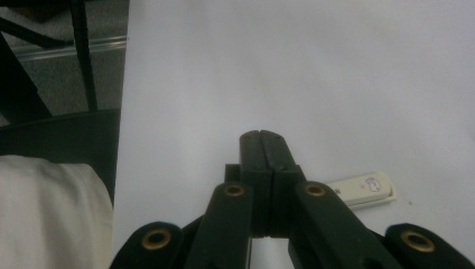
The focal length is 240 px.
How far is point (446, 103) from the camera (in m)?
0.155
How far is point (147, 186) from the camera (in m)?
0.121
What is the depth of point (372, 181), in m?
0.124
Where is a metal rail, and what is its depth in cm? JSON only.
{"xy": [70, 49], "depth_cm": 103.5}
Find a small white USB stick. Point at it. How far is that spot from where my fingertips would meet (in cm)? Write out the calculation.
Where the fingertips would meet: pixel (256, 148), depth ≈ 11.2 cm
Small white USB stick: pixel (363, 188), depth ≈ 12.2 cm
Ahead = object depth - fingertip depth = 12.2 - 11.2 = 1.0 cm
Right of the fingertips ≈ 5.5 cm
Down from the fingertips ≈ 2.1 cm
Total distance = √(ahead² + right² + down²) = √(1.0² + 5.5² + 2.1²) = 6.0 cm
